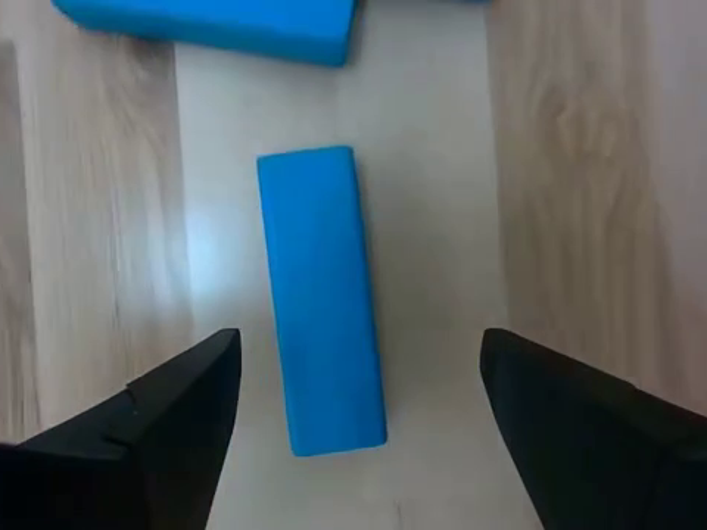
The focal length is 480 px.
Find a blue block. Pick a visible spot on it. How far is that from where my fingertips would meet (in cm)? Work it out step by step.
Where the fingertips would meet: at (357, 353), depth ≈ 11.0 cm
Blue block: at (314, 227), depth ≈ 12.7 cm
Forward = object depth - fingertip depth = 12.7 - 11.0 = 1.7 cm
Right of the fingertips ≈ -1.0 cm
Down from the fingertips ≈ -3.0 cm
Distance = sqrt(forward^2 + right^2 + down^2) = sqrt(1.7^2 + (-1.0)^2 + (-3.0)^2) = 3.6 cm
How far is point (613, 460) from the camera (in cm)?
6.2
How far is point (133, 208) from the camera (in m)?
0.130
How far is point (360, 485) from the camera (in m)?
0.133
